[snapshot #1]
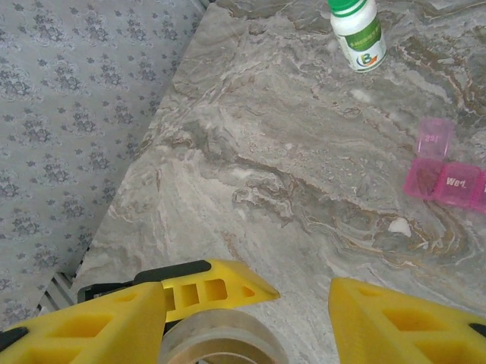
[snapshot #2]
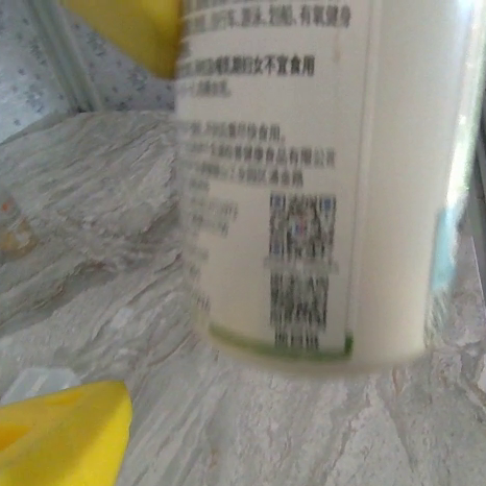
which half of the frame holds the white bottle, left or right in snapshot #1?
right
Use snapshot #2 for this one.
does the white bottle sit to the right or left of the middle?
right
